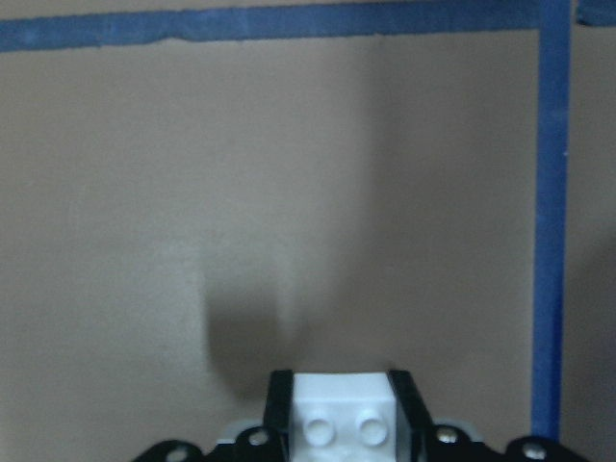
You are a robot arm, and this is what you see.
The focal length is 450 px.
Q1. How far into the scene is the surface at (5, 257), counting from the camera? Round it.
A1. Approx. 0.16 meters.

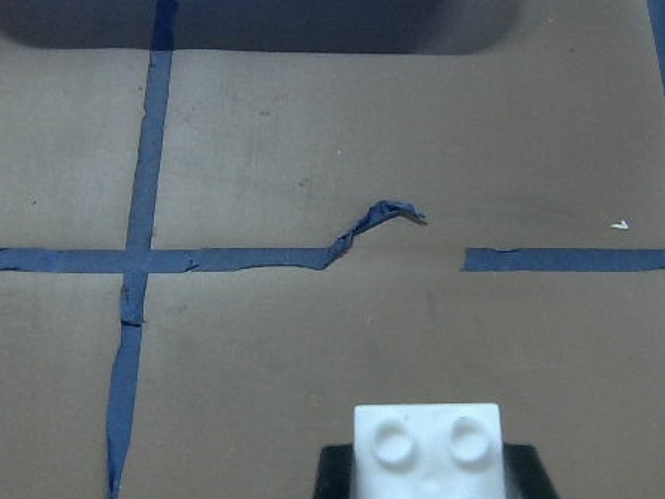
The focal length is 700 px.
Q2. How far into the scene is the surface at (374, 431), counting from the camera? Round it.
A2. Approx. 0.15 meters.

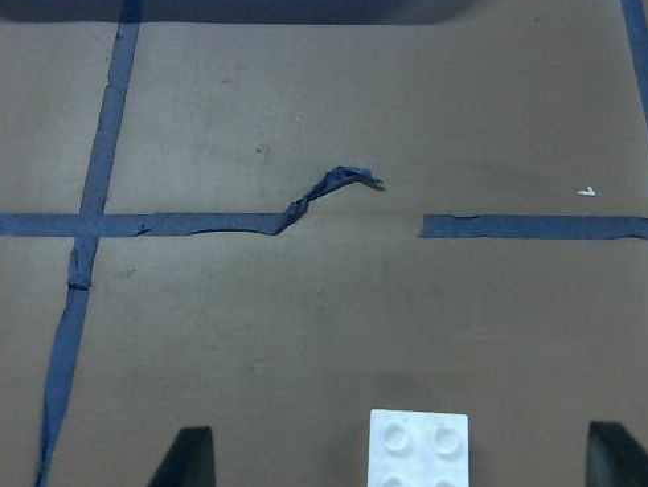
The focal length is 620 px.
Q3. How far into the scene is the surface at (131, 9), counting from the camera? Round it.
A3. Approx. 0.29 meters.

